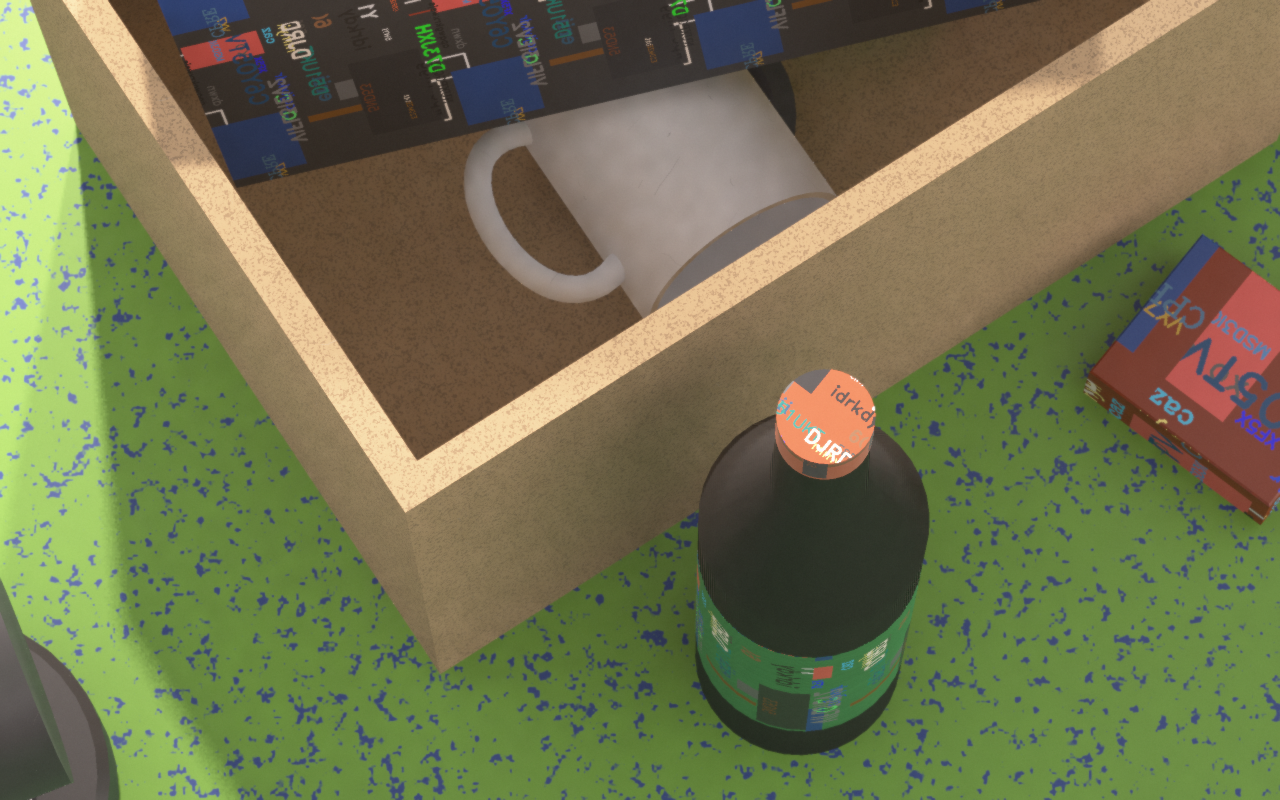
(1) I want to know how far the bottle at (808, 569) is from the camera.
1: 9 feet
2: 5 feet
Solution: 2
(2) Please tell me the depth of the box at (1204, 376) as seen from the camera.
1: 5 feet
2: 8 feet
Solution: 1
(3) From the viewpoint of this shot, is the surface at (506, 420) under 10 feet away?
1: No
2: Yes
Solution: 2
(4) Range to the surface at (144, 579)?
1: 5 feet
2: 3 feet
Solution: 1
